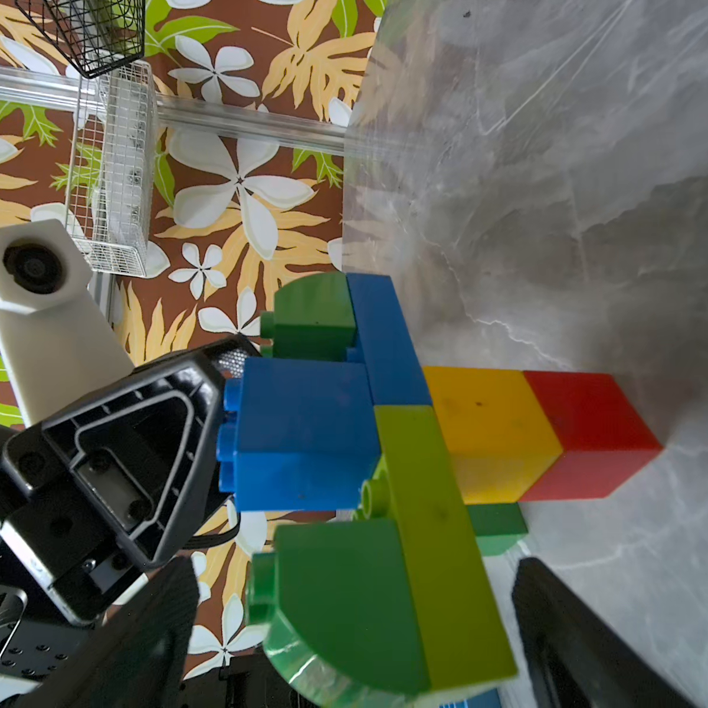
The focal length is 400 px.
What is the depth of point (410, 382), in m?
0.126
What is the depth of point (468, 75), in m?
0.271
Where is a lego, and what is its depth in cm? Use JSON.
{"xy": [502, 441], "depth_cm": 12.1}
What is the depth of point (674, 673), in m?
0.124
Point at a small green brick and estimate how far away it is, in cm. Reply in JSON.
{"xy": [309, 325], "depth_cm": 13.9}
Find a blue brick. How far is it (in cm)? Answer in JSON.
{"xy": [297, 438], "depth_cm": 10.6}
